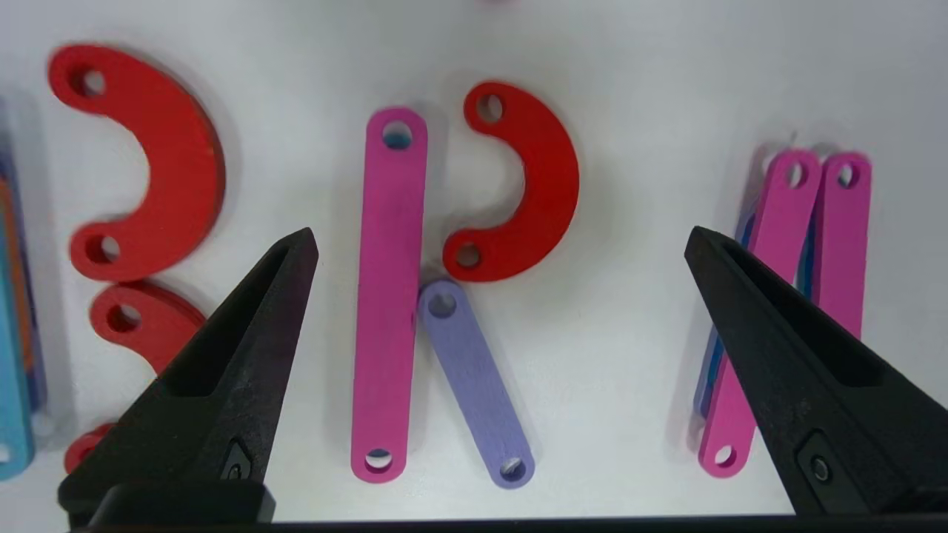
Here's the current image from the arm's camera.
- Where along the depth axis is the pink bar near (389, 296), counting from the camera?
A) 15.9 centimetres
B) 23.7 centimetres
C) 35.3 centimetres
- A
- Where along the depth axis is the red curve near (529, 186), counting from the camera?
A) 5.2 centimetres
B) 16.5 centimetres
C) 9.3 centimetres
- B
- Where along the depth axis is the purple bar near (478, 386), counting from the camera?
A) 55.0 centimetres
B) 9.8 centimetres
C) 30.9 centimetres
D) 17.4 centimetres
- D
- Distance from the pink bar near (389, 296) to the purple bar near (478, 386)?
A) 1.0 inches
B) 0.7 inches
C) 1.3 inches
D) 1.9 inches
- D
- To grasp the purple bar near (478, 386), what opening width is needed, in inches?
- 0.7 inches
